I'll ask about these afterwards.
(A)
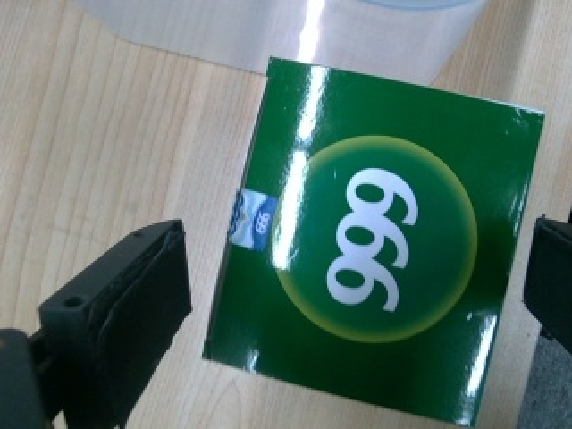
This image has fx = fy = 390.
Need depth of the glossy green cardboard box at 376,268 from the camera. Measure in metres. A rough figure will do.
0.10 m.

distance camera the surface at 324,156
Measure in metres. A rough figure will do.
0.10 m.

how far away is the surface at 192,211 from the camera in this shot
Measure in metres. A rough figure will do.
0.19 m.

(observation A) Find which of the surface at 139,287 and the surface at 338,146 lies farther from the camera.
The surface at 338,146.

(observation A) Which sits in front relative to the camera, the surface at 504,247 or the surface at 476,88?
The surface at 504,247.

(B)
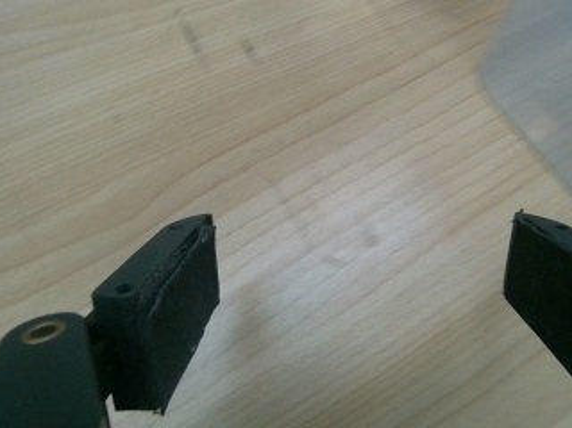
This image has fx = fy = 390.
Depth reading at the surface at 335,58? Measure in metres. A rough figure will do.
0.17 m.

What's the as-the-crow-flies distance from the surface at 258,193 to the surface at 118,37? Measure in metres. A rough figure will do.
0.10 m.

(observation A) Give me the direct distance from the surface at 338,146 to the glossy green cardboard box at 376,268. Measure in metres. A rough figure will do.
0.03 m.

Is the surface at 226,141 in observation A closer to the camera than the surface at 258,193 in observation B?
Nope.

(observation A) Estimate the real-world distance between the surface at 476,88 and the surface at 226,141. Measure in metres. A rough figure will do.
0.12 m.

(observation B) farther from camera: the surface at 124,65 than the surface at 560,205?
Yep.

